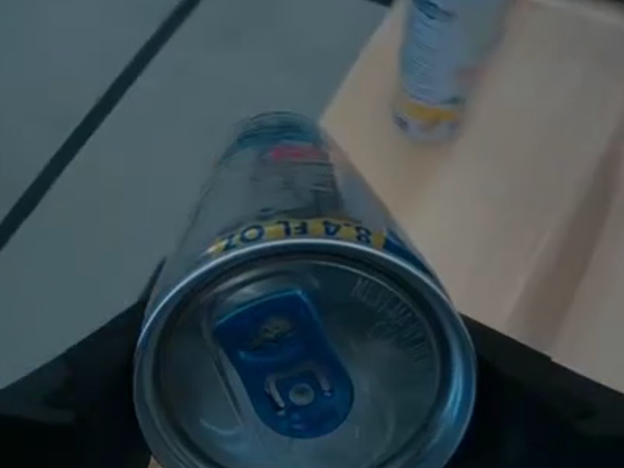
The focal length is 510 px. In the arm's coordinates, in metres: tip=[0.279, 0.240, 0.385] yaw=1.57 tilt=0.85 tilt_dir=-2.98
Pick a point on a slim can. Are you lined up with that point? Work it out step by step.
Slim can: pixel (306, 354)
Where the gripper would land if lowered straight down: (299, 325)
Error right in the picture ≈ 0.004 m
Error up in the picture ≈ -0.015 m
Picture right, in the arm's axes = (cos(yaw), sin(yaw)) = (cos(1.57), sin(1.57)) = (0.001, 1.000)
Picture up, in the arm's axes = (-sin(yaw), cos(yaw)) = (-1.000, 0.001)
Move = error right * picture right + error up * picture up = 0.004 * (0.001, 1.000) + (-0.015) * (-1.000, 0.001) = (0.015, 0.004) m
Goal = tip + move = (0.279, 0.240) + (0.015, 0.004) = (0.294, 0.244) m
Distance to move = sqrt(0.015^2 + 0.004^2) = 0.016 m
Lined up (within 0.02 m)? 0.016 < 0.02, so yes
